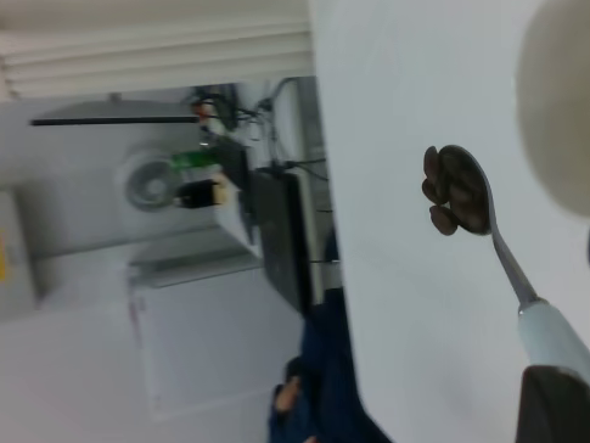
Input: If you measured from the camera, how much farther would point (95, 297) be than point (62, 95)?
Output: 226.0 cm.
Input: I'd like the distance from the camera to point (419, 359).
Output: 65.9 cm.
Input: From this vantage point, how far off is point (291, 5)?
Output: 79.1 cm.
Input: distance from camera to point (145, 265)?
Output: 308.3 cm.
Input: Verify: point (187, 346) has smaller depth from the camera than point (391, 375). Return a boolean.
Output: False
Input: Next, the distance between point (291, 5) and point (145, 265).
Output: 240.9 cm.
